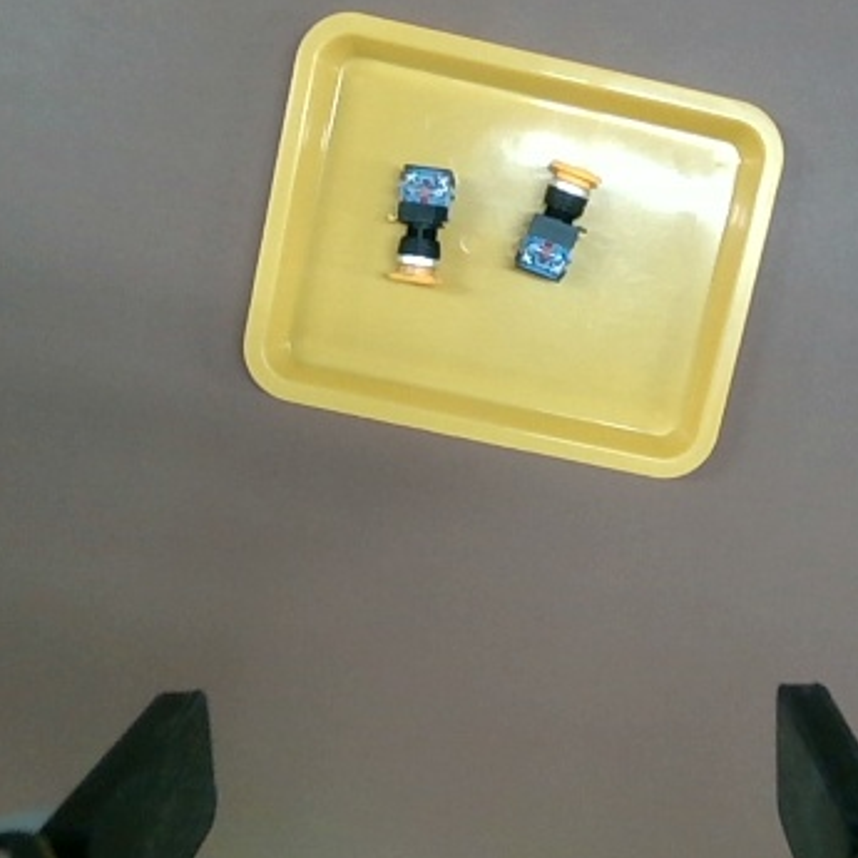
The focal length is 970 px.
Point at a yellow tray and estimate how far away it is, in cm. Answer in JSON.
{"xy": [598, 366], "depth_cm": 69.1}
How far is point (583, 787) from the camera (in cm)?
72.6
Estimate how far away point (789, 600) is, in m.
0.713
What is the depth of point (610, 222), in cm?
68.0
